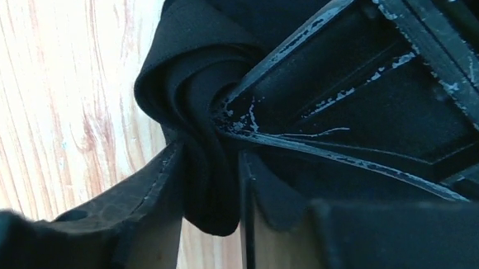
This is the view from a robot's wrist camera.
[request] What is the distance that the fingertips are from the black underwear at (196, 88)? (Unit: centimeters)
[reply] About 3 cm.
